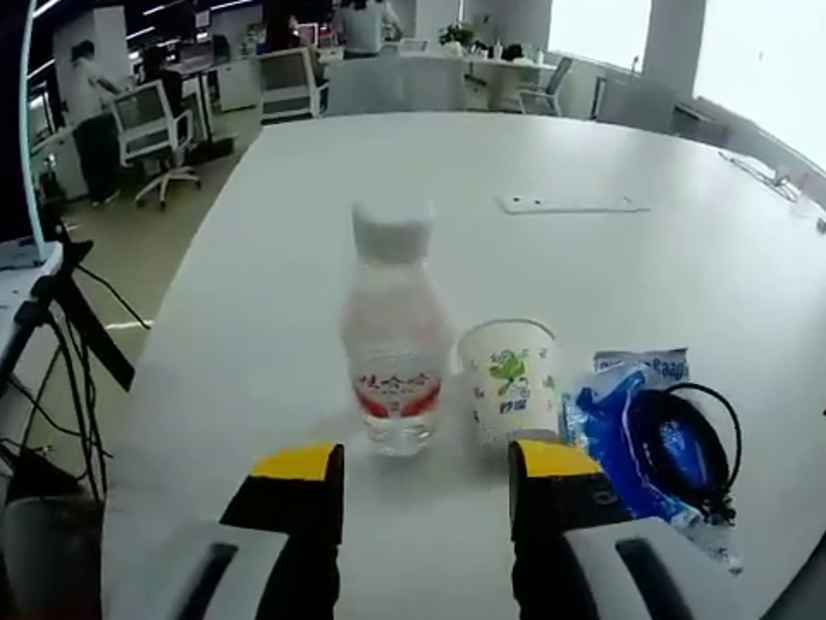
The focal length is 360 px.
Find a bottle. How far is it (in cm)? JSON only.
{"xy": [394, 331], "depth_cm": 15.2}
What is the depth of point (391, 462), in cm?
22.6
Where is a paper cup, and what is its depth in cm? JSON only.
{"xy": [510, 353], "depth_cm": 22.8}
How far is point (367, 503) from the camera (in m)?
0.202
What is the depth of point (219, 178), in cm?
246.8
